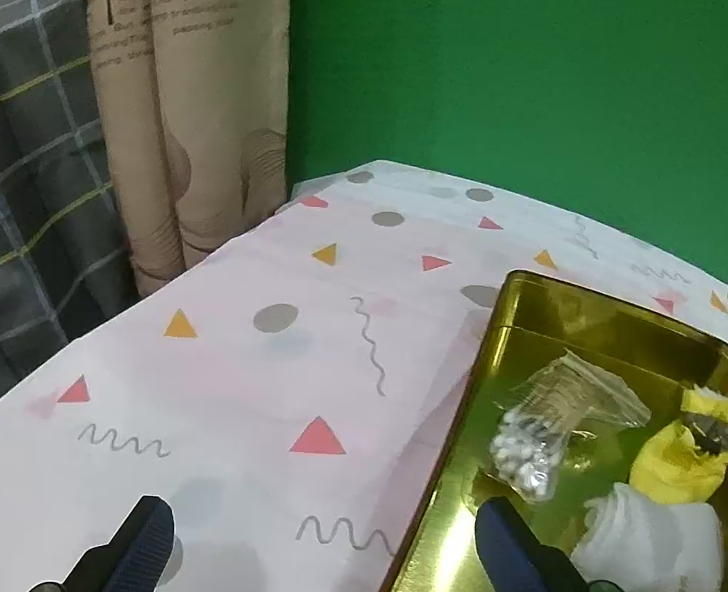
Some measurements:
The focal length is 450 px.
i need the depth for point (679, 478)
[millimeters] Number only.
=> 184
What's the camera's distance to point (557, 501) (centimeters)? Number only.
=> 19
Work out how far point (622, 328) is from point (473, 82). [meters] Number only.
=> 0.34
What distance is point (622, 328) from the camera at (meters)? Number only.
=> 0.26
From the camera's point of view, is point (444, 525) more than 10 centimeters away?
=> Yes.
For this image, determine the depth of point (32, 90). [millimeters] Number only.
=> 467
